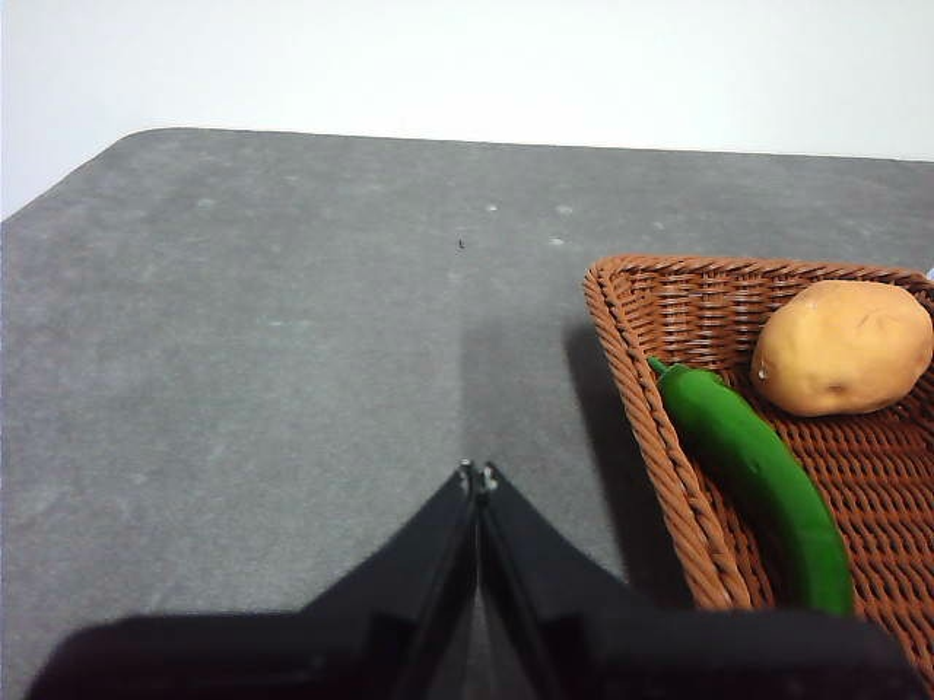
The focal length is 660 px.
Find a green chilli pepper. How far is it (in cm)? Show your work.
Pixel: (737, 445)
Edges: (731, 498), (793, 457)
Size in the image = √((793 - 731)² + (498 - 457)²) = 74 px
Physical size ≈ 3.0 cm
Depth = focal length · physical size / size in the image = 660 · 3.0 / 74 = 26.8 cm
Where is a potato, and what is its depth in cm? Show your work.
Pixel: (848, 346)
Edges: (842, 280), (842, 411)
Size in the image = 411 - 280 = 131 px
Physical size ≈ 6.4 cm
Depth = focal length · physical size / size in the image = 660 · 6.4 / 131 = 32.2 cm
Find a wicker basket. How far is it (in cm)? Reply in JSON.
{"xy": [695, 312], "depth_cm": 36.1}
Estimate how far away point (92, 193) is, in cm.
54.2
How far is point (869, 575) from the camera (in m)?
0.248
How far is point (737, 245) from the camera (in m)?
0.535
